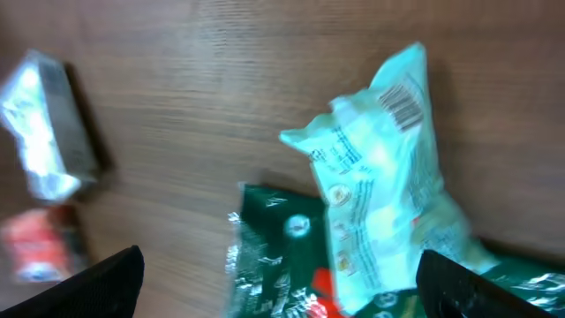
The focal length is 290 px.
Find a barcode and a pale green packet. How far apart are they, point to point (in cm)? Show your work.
Barcode: pixel (399, 102), depth ≈ 13.3 cm
Pale green packet: pixel (367, 142), depth ≈ 13.5 cm
Difference across the image ≈ 2.3 cm
Depth difference = 13.5 - 13.3 = 0.2 cm
Total distance = sqrt(difference across the image^2 + depth difference^2) = sqrt(2.3^2 + 0.2^2) = 2.3 cm
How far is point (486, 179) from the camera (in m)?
0.153
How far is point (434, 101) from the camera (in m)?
0.157
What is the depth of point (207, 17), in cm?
19.9
